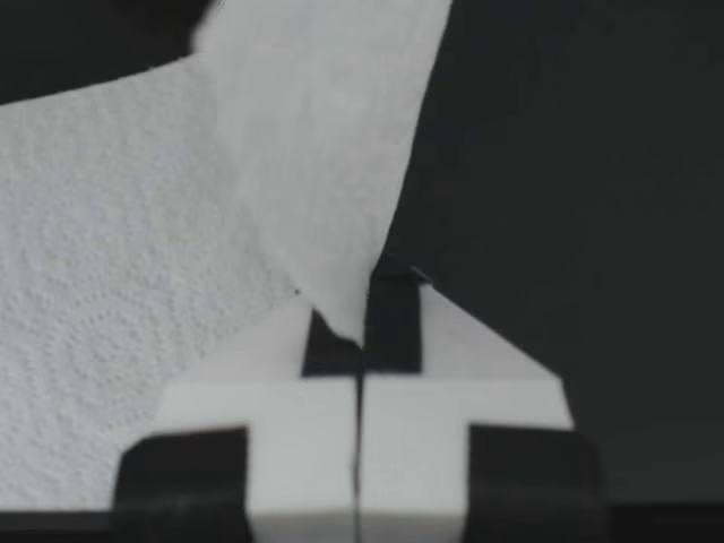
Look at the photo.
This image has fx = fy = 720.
Measured in 3D, the distance from the spot at (147, 333) to the spot at (89, 428) is three centimetres.
The spot at (517, 322) has a depth from the camera of twenty-four centimetres.
The actual distance between the spot at (517, 322) and the spot at (191, 195) is close to eleven centimetres.
Checking the spot at (147, 333) against the spot at (612, 135), the farther from the camera turns out to be the spot at (612, 135).
Going straight from the spot at (110, 276) to the spot at (612, 135) covers eighteen centimetres.
Looking through the camera, the spot at (191, 195) is about twenty-two centimetres away.
From the lens, the spot at (89, 428) is about twenty centimetres away.
